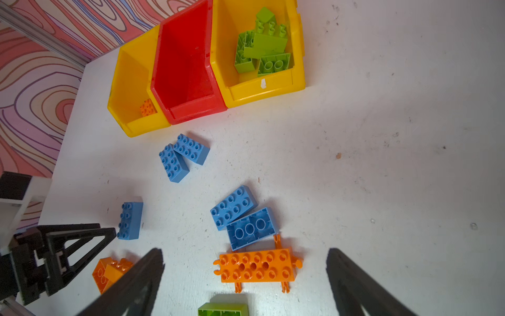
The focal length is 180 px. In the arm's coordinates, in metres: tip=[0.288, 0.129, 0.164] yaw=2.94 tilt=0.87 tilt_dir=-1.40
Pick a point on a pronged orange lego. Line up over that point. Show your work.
Pronged orange lego: pixel (269, 266)
Spot straight below the gripper: (293, 238)
Error right in the picture ~ -0.028 m
Error up in the picture ~ -0.028 m
Picture right, in the arm's axes = (cos(yaw), sin(yaw)) = (cos(2.94), sin(2.94)) = (-0.980, 0.200)
Picture up, in the arm's axes = (-sin(yaw), cos(yaw)) = (-0.200, -0.980)
Move = error right * picture right + error up * picture up = -0.028 * (-0.980, 0.200) + (-0.028) * (-0.200, -0.980) = (0.033, 0.022) m
Goal = tip + move = (0.288, 0.129) + (0.033, 0.022) = (0.321, 0.151) m
Distance to move = sqrt(0.033**2 + 0.022**2) = 0.040 m
Lined up already (within 0.02 m)? 0.040 >= 0.02, so no
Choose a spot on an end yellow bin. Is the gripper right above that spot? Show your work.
End yellow bin: pixel (130, 89)
Spot straight below the gripper: (293, 238)
Error right in the picture ~ -0.320 m
Error up in the picture ~ 0.276 m
Picture right, in the arm's axes = (cos(yaw), sin(yaw)) = (cos(2.94), sin(2.94)) = (-0.980, 0.200)
Picture up, in the arm's axes = (-sin(yaw), cos(yaw)) = (-0.200, -0.980)
Move = error right * picture right + error up * picture up = -0.320 * (-0.980, 0.200) + 0.276 * (-0.200, -0.980) = (0.258, -0.334) m
Goal = tip + move = (0.288, 0.129) + (0.258, -0.334) = (0.546, -0.205) m
Distance to move = sqrt(0.258**2 + (-0.334)**2) = 0.422 m
Lined up (within 0.02 m)? 0.422 >= 0.02, so no
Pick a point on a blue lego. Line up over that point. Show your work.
Blue lego: pixel (256, 226)
Spot straight below the gripper: (293, 238)
Error right in the picture ~ -0.042 m
Error up in the picture ~ 0.014 m
Picture right, in the arm's axes = (cos(yaw), sin(yaw)) = (cos(2.94), sin(2.94)) = (-0.980, 0.200)
Picture up, in the arm's axes = (-sin(yaw), cos(yaw)) = (-0.200, -0.980)
Move = error right * picture right + error up * picture up = -0.042 * (-0.980, 0.200) + 0.014 * (-0.200, -0.980) = (0.038, -0.022) m
Goal = tip + move = (0.288, 0.129) + (0.038, -0.022) = (0.326, 0.107) m
Distance to move = sqrt(0.038**2 + (-0.022)**2) = 0.044 m
Lined up already (within 0.02 m)? 0.044 >= 0.02, so no
